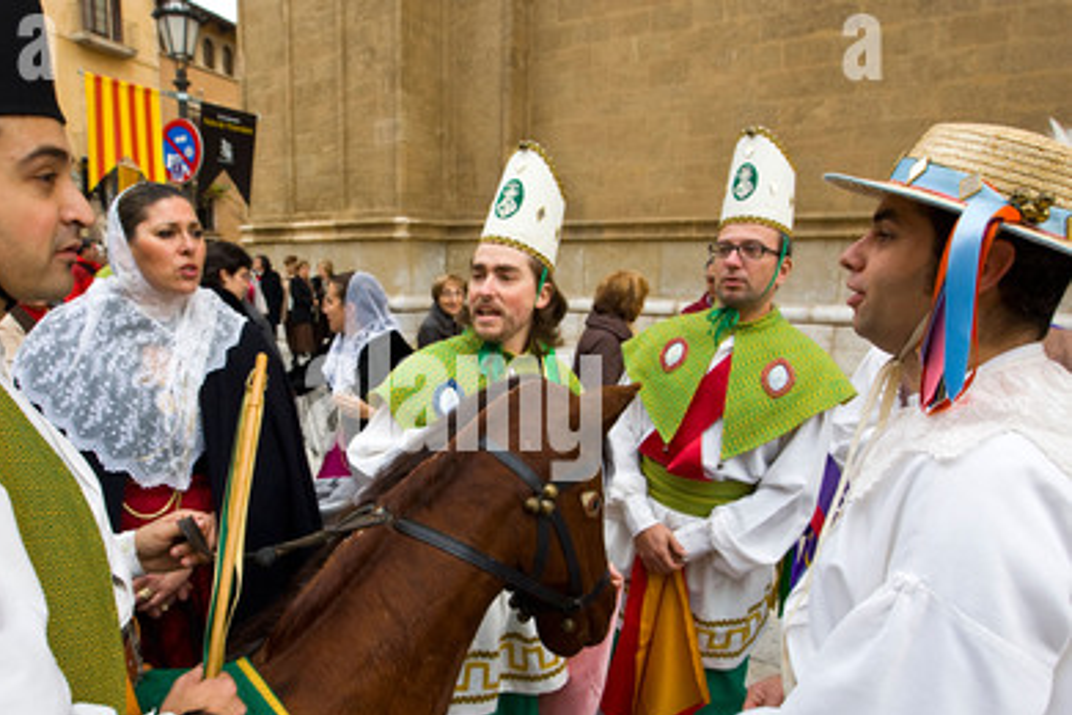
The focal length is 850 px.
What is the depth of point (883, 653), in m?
1.05
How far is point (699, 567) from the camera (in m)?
2.11
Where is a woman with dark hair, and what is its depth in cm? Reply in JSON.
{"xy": [171, 405], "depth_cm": 192.3}
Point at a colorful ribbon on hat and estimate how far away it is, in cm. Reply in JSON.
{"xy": [960, 303], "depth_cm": 107.4}
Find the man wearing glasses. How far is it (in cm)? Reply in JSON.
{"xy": [710, 477], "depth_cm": 208.0}
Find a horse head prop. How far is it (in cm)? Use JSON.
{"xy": [443, 584], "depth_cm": 128.6}
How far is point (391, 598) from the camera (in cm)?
126.3
